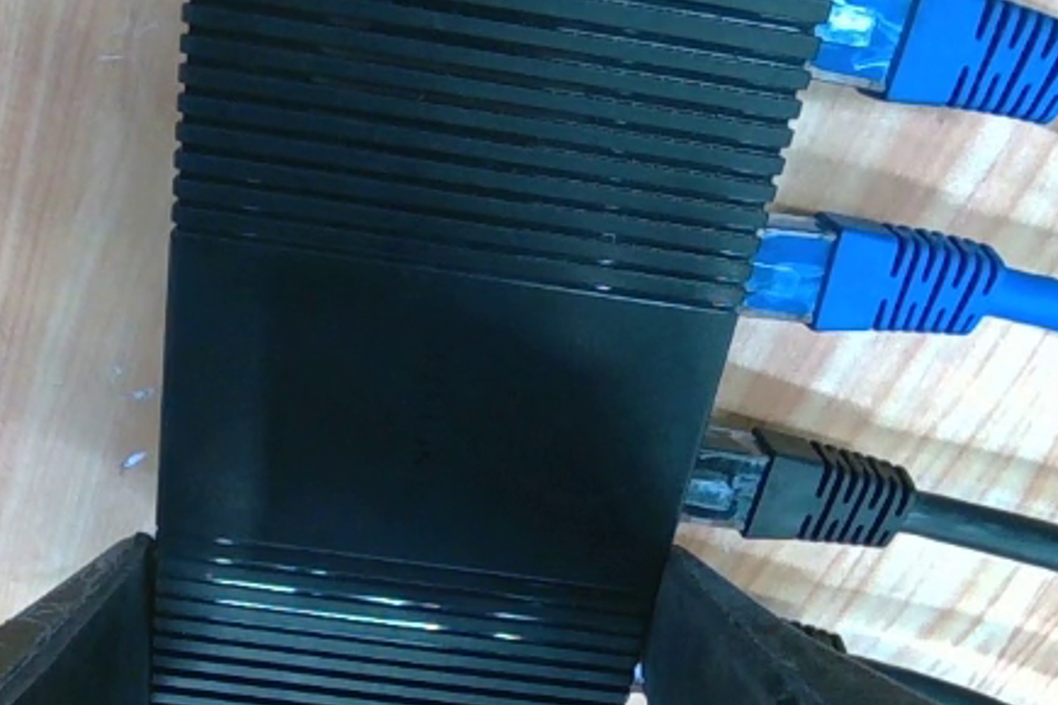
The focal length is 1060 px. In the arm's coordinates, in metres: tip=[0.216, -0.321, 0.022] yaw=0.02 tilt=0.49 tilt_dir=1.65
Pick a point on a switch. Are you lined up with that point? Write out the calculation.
Switch: at (436, 382)
Going straight down, the gripper lands at: (403, 560)
Gap right in the picture ~ 0.005 m
Gap up in the picture ~ 0.033 m
Picture right, in the arm's axes = (cos(yaw), sin(yaw)) = (cos(0.02), sin(0.02)) = (1.000, 0.020)
Picture up, in the arm's axes = (-sin(yaw), cos(yaw)) = (-0.020, 1.000)
Move = gap right * picture right + gap up * picture up = 0.005 * (1.000, 0.020) + 0.033 * (-0.020, 1.000) = (0.004, 0.033) m
Goal = tip + move = (0.216, -0.321) + (0.004, 0.033) = (0.220, -0.288) m
Length of the move = sqrt(0.004**2 + 0.033**2) = 0.033 m
Lined up (within 0.02 m)? 0.033 >= 0.02, so no
